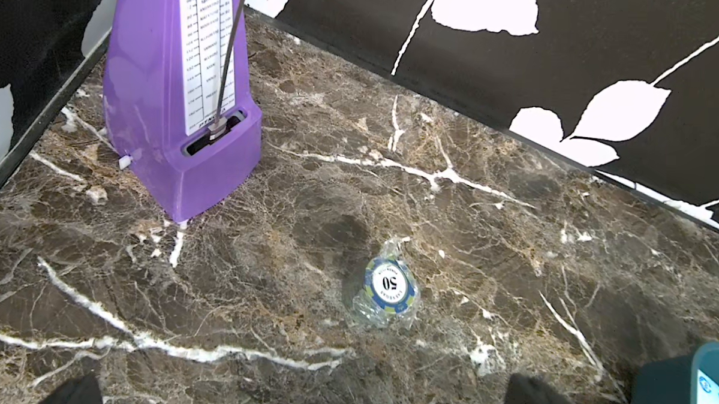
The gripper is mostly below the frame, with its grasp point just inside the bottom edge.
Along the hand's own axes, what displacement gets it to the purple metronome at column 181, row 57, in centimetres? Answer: Left: 7.2 cm, up: 3.8 cm, forward: 16.4 cm.
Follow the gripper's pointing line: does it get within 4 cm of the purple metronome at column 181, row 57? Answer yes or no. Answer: No.
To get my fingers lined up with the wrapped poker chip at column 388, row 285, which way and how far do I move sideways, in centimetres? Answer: Right: 5.5 cm.
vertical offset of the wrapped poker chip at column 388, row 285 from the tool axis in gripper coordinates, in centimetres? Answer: Down: 11.2 cm.
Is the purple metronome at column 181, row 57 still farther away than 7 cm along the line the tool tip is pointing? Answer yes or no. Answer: Yes.
